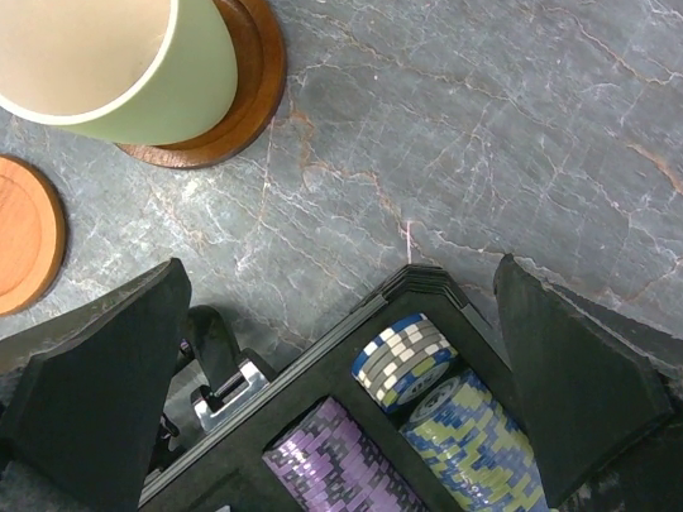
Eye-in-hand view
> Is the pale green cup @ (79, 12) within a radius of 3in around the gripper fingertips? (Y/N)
N
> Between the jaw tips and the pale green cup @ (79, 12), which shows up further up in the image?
the pale green cup @ (79, 12)
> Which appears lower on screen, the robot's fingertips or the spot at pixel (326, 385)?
the spot at pixel (326, 385)
